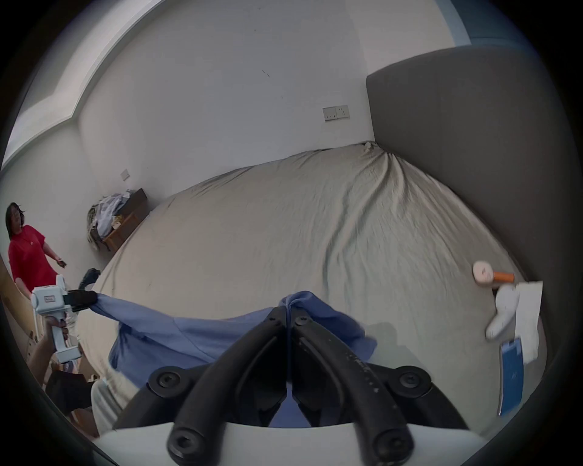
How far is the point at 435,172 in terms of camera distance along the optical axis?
469 millimetres

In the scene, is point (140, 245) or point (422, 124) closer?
point (422, 124)

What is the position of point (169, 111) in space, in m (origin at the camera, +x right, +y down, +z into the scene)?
(-0.988, -0.985, 0.921)

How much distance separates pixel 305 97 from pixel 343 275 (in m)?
1.156

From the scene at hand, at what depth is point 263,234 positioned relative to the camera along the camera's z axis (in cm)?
51.4

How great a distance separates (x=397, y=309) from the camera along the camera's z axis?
0.798 feet

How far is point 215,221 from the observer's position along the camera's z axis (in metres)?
0.676

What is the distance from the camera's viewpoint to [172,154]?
1.165 metres

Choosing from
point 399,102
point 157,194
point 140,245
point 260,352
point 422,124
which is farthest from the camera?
point 157,194

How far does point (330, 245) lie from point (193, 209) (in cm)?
82.4

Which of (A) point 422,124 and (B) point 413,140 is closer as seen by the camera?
(A) point 422,124

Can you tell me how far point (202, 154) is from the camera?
118.6 cm

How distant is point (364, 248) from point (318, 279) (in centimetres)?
13.1

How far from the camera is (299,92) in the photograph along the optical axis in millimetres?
894

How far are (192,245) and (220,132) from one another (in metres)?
0.961

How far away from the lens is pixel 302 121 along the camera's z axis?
3.380ft

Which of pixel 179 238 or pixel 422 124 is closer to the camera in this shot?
pixel 422 124

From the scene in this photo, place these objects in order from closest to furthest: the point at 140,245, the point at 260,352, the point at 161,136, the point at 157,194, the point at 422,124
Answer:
1. the point at 260,352
2. the point at 422,124
3. the point at 140,245
4. the point at 161,136
5. the point at 157,194

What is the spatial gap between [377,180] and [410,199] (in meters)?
0.174

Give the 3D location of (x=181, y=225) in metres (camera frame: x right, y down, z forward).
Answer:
(-0.566, -0.043, 0.764)

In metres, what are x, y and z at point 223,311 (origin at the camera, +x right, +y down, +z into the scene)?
(-0.149, 0.171, 0.333)

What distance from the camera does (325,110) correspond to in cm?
96.8

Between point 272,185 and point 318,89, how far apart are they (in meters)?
0.778
